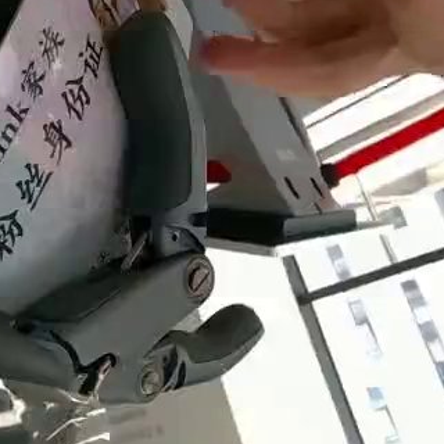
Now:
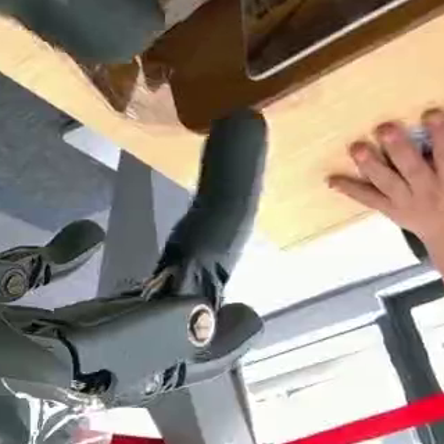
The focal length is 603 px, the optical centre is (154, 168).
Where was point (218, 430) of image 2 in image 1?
[271, 143]
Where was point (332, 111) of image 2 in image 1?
out of view
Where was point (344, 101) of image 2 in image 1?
out of view
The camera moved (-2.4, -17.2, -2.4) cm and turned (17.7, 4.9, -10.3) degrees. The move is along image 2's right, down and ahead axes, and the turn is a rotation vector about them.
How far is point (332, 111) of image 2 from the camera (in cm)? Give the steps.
Match in image 1: out of view, so can't triangulate
Depth ≈ 42.9 cm
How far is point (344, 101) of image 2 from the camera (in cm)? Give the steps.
Match in image 1: out of view, so can't triangulate
Depth ≈ 42.1 cm
